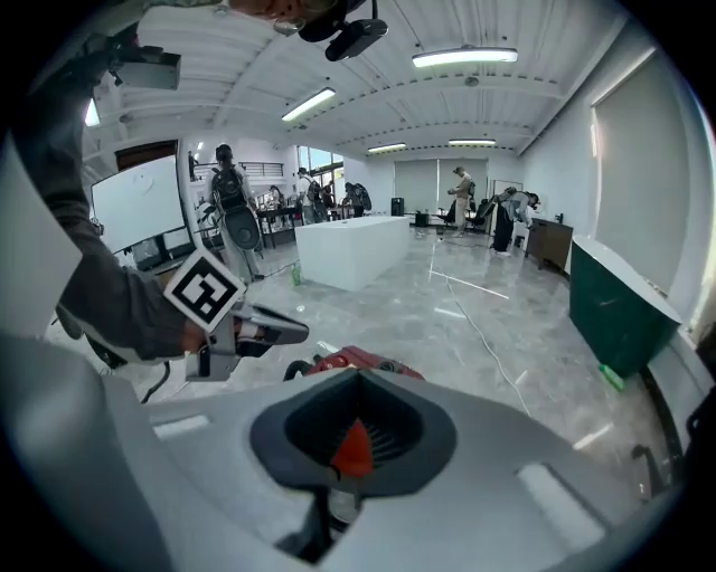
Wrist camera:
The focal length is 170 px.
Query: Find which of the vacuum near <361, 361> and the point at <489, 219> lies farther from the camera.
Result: the point at <489, 219>
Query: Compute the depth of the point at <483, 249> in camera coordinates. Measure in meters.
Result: 2.807 meters
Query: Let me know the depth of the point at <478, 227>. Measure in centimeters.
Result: 490.7 centimeters
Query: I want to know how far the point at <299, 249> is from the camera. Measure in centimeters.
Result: 171.7 centimeters
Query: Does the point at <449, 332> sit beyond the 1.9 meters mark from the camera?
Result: no
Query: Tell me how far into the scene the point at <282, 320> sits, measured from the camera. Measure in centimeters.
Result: 24.0 centimeters
